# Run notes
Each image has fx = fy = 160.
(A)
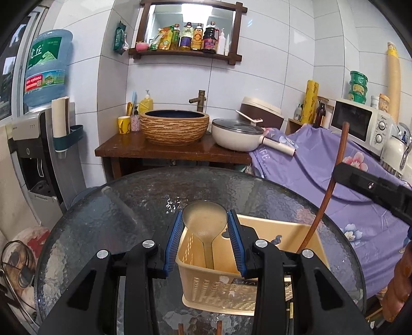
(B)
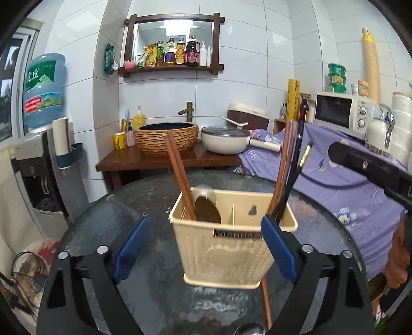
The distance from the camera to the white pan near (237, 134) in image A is 719 millimeters.
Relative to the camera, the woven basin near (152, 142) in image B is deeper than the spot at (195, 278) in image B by 548 millimeters.
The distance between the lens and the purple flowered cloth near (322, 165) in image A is 697 millimeters.
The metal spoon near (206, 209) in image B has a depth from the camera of 203 millimeters.
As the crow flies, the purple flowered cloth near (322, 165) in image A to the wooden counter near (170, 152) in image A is 805 millimeters.
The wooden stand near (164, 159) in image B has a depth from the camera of 777 millimeters.
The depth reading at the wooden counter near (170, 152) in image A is 707 millimeters.
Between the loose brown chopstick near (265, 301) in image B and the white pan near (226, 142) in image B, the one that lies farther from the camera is the white pan.
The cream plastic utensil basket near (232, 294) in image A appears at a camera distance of 120 millimeters.
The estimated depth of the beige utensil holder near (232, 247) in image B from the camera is 166 millimeters.
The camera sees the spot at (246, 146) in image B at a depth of 851 millimeters.
